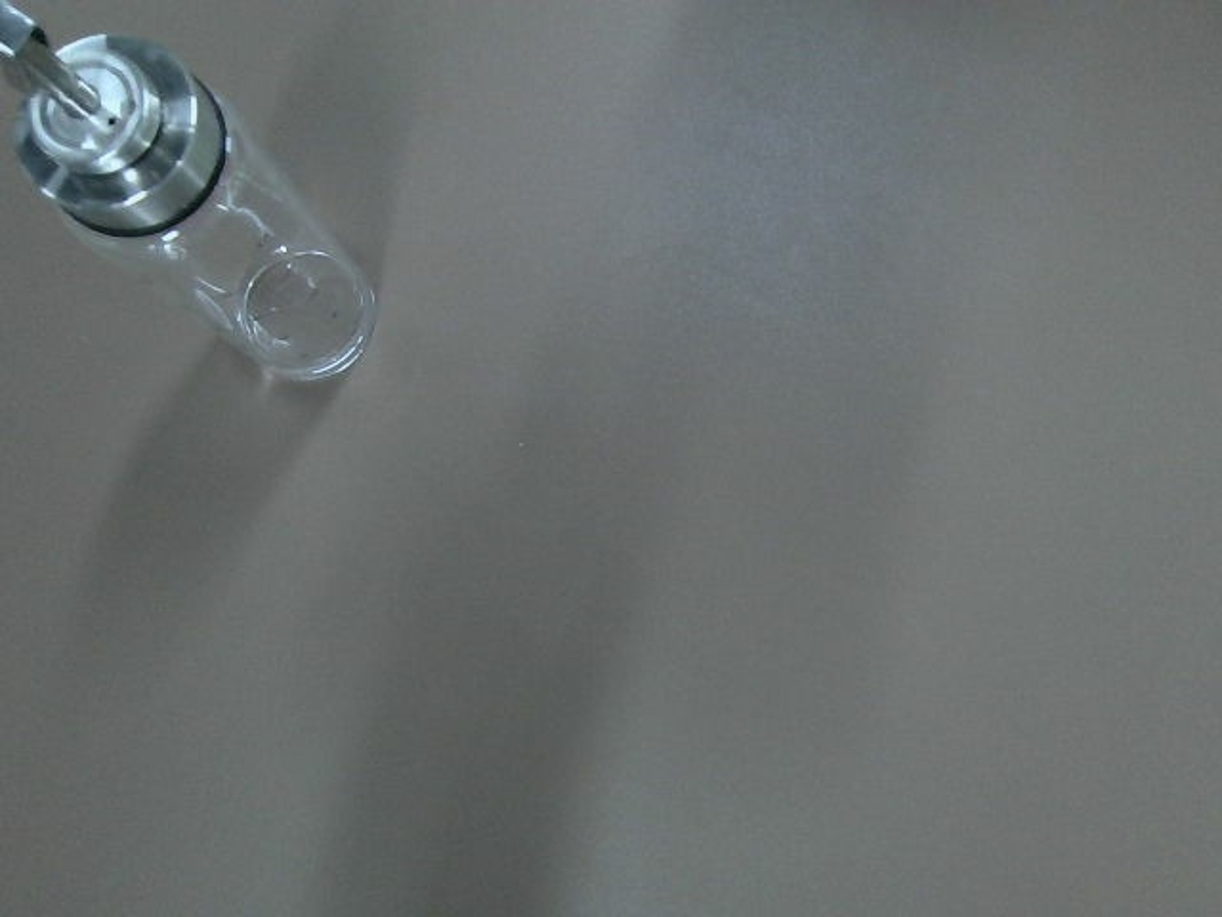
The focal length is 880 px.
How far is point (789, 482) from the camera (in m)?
0.39
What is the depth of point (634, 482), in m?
0.39
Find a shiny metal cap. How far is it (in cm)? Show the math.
Position in the image: (134, 163)
Edges: (73, 217), (175, 58)
Size in pixels = sqrt((175 - 73)^2 + (217 - 58)^2) = 189 px
Physical size ≈ 5.1 cm
Depth = focal length * physical size / size in pixels = 880 * 5.1 / 189 = 23.7 cm
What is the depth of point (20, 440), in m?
0.39
